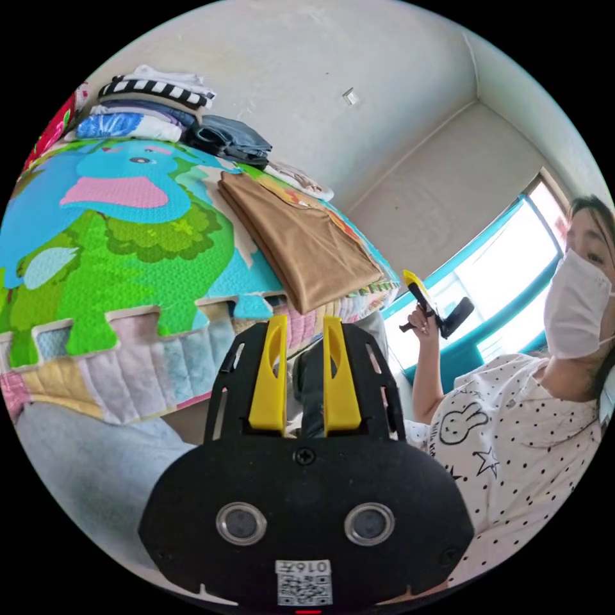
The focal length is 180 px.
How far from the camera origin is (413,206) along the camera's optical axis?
160.5 centimetres

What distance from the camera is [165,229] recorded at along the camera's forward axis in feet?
0.58

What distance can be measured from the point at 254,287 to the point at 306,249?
147 mm

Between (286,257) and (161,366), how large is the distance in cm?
22.1

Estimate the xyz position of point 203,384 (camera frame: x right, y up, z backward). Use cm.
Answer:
(-12.4, -8.4, -18.3)

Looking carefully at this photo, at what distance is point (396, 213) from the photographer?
173.9 cm

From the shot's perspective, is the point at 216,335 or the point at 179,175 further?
the point at 179,175

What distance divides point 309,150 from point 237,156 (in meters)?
0.81

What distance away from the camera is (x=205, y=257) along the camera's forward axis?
0.660 feet

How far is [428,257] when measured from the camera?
1.66m

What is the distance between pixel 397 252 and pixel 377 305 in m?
1.56

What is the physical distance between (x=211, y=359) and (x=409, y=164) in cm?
251.4

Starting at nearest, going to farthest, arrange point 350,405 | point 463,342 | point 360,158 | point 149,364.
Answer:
1. point 350,405
2. point 149,364
3. point 360,158
4. point 463,342

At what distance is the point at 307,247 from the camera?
33.5 cm

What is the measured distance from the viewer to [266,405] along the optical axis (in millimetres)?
66

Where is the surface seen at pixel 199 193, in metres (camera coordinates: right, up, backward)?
(-0.212, 0.233, -0.267)

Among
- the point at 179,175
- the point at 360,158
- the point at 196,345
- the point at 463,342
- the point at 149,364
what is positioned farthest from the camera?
the point at 463,342

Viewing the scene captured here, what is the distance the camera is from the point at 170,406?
5.93 inches

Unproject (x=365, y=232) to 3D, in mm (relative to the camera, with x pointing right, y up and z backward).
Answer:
(685, 974, -2003)

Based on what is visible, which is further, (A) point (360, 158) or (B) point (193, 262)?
(A) point (360, 158)

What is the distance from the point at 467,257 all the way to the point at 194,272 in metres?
2.32

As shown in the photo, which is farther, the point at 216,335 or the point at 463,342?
the point at 463,342

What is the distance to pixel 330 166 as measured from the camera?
4.171ft
